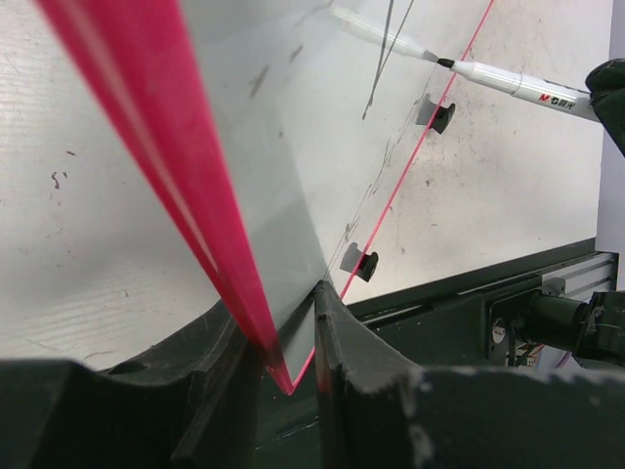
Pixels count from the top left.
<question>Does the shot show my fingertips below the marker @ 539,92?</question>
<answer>Yes.</answer>
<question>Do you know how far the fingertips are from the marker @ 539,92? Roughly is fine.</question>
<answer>Approximately 13 cm.</answer>
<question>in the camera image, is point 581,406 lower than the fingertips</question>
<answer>Yes.</answer>
